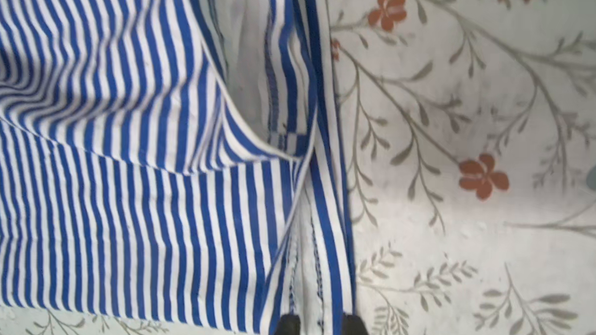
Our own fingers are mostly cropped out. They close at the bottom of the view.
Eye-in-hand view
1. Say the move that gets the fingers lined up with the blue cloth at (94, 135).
left by 11.7 cm, then up by 1.4 cm
